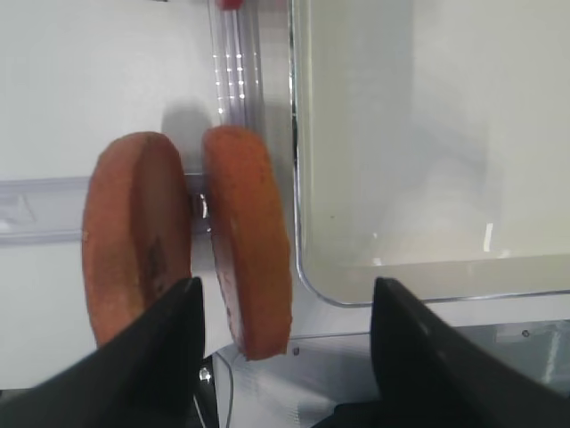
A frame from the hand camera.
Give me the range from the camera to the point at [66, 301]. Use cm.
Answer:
24.4 cm
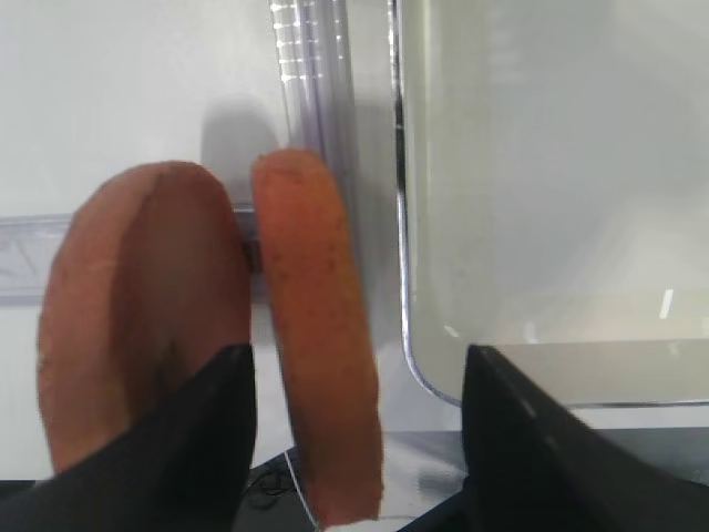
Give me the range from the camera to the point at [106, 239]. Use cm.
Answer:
10.7 cm
